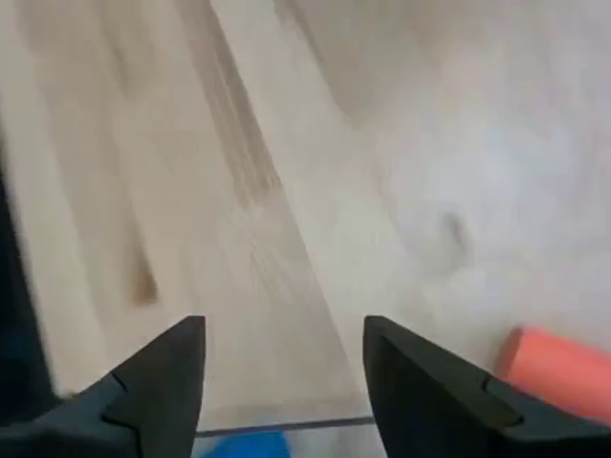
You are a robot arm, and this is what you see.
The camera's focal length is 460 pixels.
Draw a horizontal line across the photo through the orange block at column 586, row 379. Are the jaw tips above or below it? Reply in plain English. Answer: The jaw tips appear above the orange block at column 586, row 379 in the photo.
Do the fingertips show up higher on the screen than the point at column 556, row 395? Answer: Yes.
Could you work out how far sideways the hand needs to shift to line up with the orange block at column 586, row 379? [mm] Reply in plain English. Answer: The left/right displacement of the orange block at column 586, row 379 relative to the tool tip is 134 mm right.
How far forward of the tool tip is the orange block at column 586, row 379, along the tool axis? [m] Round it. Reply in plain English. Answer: Measured along the approach axis, the fingertips are short of the orange block at column 586, row 379 by 0.07 m.
